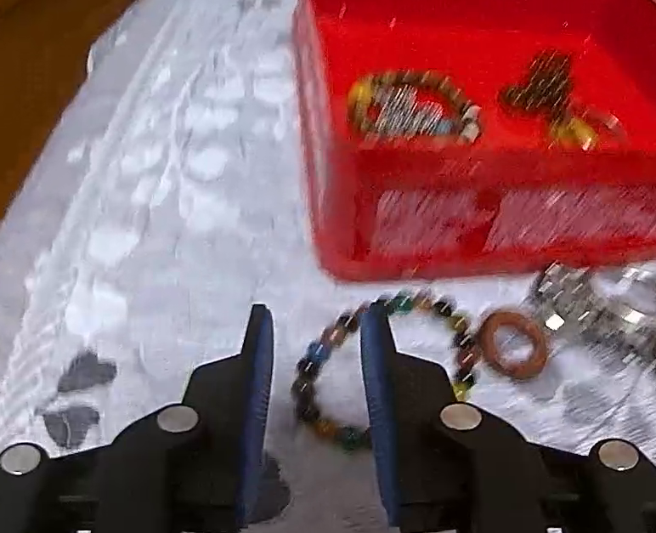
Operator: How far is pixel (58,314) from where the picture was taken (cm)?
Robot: 18.0 cm
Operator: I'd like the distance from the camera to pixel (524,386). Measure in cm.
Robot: 17.8 cm
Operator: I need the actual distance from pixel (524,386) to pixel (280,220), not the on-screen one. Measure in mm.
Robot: 119 mm
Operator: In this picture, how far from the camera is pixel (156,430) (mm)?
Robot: 76 mm
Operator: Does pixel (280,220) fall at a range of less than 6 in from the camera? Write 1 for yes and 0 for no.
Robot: 0
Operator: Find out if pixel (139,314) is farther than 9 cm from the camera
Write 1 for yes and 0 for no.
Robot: 1
